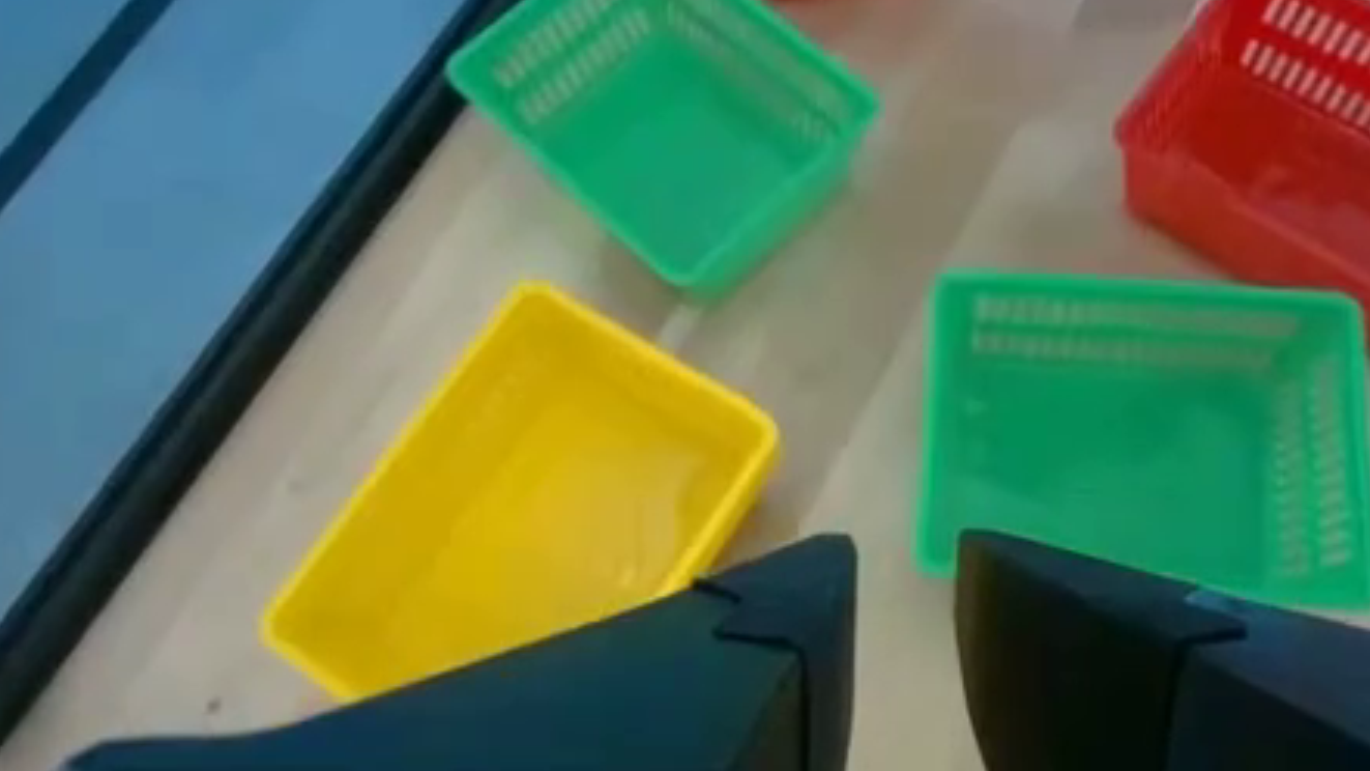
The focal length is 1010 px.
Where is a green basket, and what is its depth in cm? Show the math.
Pixel: (678, 104)
Edge pixels: (576, 195), (759, 0)
Size in pixels = √((759 - 576)² + (195 - 0)²) = 267 px
Physical size ≈ 11.8 cm
Distance from the camera = focal length × physical size / size in pixels = 1010 × 11.8 / 267 = 44.6 cm
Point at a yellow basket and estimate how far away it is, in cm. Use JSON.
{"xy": [554, 502], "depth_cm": 38.9}
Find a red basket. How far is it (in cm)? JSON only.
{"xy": [1362, 163], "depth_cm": 44.3}
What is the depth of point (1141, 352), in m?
0.396
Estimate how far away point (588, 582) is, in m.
0.377
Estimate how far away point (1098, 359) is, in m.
0.401
